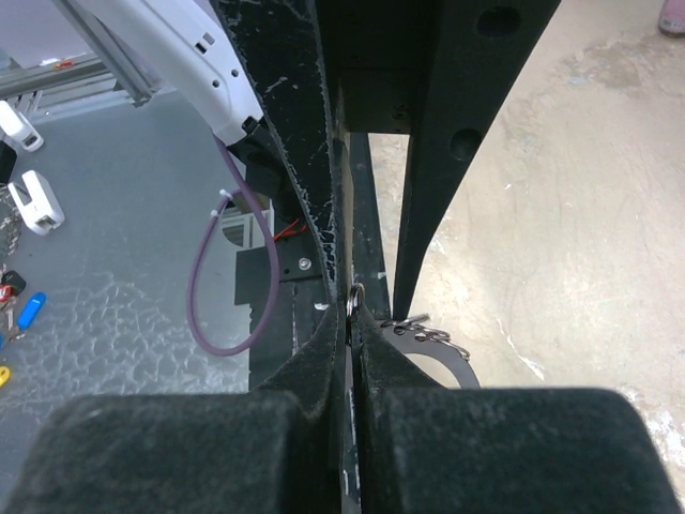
Input: What distance separates the spot at (573, 152) from the camera? Answer in meters. Format: JSON
Output: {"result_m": 0.454}
Input: Which of the spot at (483, 318) and the spot at (176, 135) is the camera farther from? Format: JSON
Output: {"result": "spot at (176, 135)"}
Input: What's the depth of the spot at (92, 222) in this frame? Answer in meters. Format: JSON
Output: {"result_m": 0.557}
